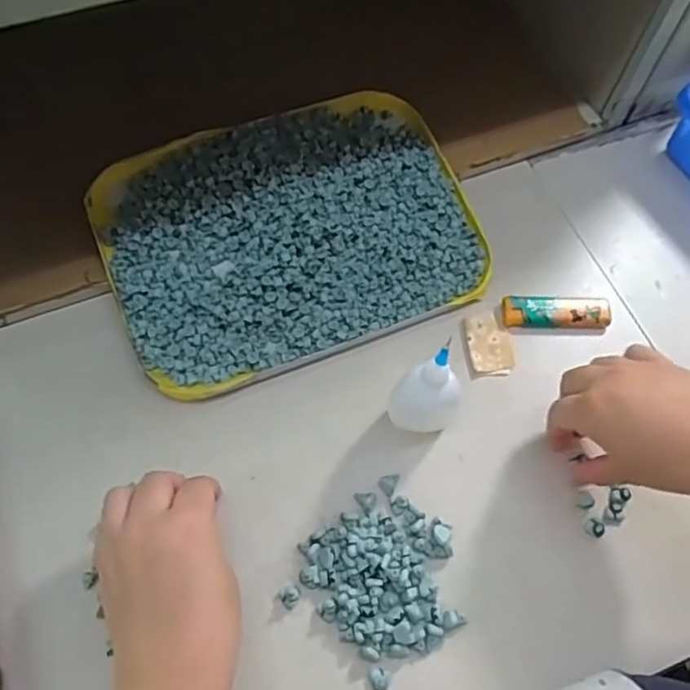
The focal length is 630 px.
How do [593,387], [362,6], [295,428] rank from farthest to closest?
[362,6]
[295,428]
[593,387]

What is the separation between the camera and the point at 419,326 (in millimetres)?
469

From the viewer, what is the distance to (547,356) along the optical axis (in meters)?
0.469

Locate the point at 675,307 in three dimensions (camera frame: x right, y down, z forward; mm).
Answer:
(257, -29, 493)

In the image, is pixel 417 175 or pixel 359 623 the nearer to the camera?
pixel 359 623

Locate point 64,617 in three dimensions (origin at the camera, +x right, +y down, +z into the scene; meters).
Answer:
(-0.166, 0.161, 0.376)

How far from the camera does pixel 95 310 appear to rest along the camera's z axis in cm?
46.0

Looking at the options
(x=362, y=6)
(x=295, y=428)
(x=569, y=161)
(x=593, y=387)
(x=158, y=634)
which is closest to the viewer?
(x=158, y=634)

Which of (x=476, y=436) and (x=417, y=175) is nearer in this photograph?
(x=476, y=436)

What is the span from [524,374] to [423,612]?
7.15 inches

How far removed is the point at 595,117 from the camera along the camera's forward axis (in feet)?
1.866

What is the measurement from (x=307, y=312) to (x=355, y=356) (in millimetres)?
47

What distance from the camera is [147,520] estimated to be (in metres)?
0.337

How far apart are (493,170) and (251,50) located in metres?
0.432

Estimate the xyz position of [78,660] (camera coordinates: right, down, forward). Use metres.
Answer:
(-0.154, 0.182, 0.366)

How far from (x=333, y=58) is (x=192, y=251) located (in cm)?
46.5

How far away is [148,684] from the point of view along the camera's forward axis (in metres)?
0.293

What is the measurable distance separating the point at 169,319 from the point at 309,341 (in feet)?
0.326

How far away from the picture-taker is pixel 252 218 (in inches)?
19.02

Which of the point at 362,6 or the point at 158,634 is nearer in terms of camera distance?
the point at 158,634

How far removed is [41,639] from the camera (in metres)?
0.369

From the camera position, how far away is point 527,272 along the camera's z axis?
0.495 m

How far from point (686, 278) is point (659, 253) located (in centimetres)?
2.9
